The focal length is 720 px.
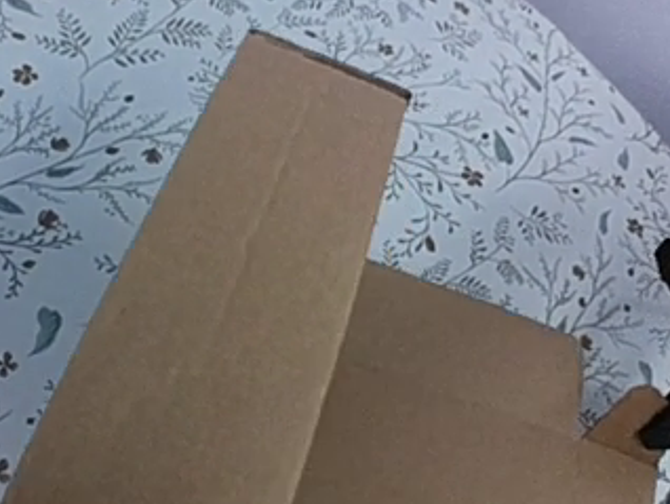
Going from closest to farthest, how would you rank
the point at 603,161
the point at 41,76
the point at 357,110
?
the point at 357,110 → the point at 41,76 → the point at 603,161

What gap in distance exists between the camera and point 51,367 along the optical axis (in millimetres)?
329

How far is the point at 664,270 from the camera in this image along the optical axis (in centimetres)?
32.1

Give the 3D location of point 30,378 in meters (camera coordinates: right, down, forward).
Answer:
(-0.146, 0.061, 0.322)

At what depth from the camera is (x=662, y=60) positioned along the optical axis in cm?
67.7

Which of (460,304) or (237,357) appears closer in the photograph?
(237,357)

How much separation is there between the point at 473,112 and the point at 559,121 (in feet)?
0.317

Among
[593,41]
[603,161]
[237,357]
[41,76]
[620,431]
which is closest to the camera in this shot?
[237,357]

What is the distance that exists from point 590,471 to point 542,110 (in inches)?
12.81

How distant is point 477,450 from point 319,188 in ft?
0.733

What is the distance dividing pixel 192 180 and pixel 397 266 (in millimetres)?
265

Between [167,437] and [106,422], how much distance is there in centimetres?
1.4

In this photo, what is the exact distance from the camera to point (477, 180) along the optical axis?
20.31 inches

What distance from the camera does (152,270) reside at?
0.564 feet

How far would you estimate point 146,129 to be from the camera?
426 millimetres

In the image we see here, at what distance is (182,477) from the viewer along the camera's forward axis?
0.469 feet

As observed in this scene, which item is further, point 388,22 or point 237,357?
point 388,22

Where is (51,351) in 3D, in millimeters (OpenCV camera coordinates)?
(-140, 49, 334)

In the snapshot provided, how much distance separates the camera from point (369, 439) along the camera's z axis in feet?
1.159

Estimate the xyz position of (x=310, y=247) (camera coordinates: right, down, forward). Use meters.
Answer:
(-0.006, -0.001, 0.189)

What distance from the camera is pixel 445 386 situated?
1.272ft

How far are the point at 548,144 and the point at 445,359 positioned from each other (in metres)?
0.257

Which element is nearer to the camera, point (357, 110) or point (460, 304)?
point (357, 110)
